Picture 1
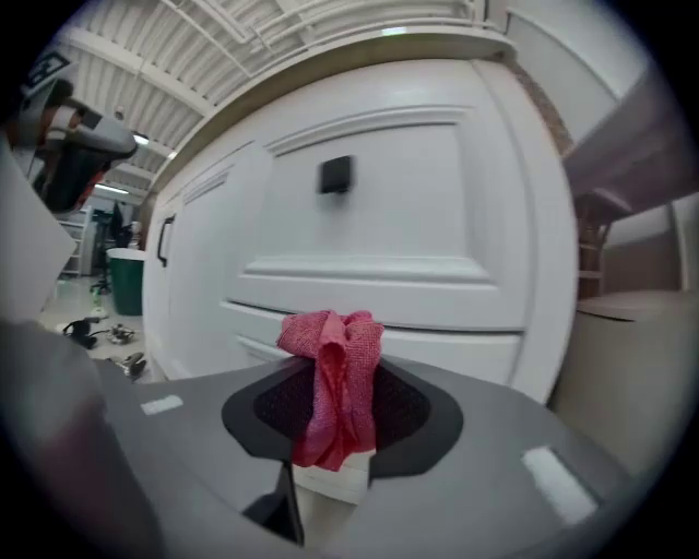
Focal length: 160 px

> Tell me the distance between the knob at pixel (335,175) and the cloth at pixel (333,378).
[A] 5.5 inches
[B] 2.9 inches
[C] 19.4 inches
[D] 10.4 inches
A
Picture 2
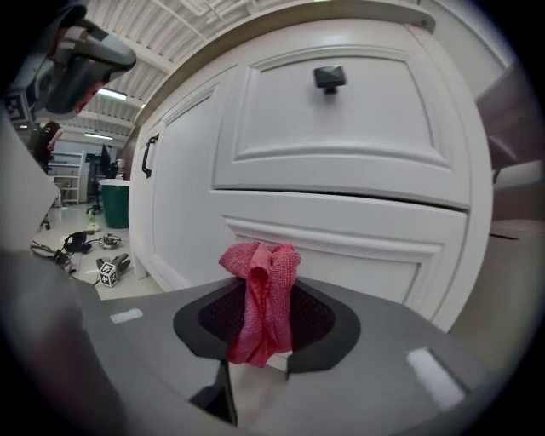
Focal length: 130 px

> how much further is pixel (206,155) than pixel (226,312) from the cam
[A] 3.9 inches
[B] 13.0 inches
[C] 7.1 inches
A
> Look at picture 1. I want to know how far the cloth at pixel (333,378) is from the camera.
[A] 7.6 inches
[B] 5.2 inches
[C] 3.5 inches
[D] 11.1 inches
C
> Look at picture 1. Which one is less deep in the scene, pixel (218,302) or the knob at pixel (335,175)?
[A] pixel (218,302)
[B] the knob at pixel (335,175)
B
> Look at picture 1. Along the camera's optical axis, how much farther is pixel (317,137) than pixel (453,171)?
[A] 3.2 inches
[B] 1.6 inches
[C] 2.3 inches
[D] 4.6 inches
B
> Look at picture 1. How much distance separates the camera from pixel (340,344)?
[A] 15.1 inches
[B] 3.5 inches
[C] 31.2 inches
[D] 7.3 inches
B
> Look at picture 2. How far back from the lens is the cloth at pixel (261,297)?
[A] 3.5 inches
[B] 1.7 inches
A
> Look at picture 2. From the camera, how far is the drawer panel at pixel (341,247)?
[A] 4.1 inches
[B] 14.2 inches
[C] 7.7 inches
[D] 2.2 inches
A
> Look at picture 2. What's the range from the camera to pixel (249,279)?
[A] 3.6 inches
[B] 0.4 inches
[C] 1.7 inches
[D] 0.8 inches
A
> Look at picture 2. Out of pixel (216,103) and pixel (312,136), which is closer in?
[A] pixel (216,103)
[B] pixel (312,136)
B
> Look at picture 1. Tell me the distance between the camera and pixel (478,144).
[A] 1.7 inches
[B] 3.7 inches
B
